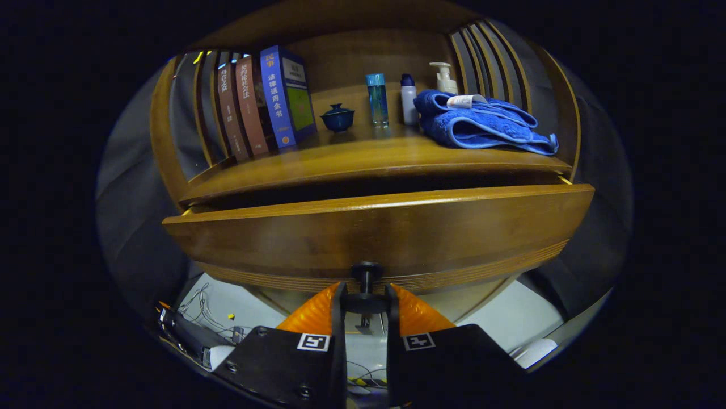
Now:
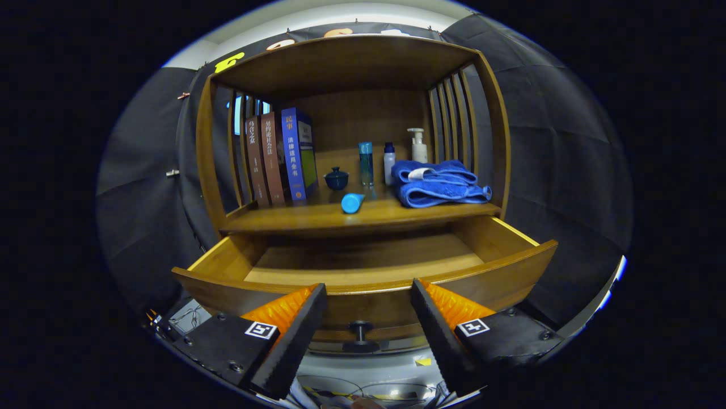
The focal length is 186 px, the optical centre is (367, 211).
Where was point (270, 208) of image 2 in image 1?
[251, 161]
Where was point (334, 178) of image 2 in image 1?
[335, 114]
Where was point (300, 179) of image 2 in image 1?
[287, 120]
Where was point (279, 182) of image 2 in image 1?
[260, 128]
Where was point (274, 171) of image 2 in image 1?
[253, 116]
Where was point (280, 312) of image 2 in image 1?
on the gripper
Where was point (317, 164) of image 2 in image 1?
[314, 106]
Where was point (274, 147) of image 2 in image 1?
[251, 90]
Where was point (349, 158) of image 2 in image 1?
[354, 95]
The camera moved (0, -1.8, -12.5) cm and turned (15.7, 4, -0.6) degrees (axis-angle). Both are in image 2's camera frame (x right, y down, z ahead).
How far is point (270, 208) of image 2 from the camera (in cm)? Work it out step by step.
In image 1: (251, 161)
Lens distortion: too large to triangulate
Estimated depth ≈ 39.5 cm
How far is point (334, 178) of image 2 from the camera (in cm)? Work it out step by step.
In image 1: (335, 114)
Lens distortion: too large to triangulate
Estimated depth ≈ 47.9 cm
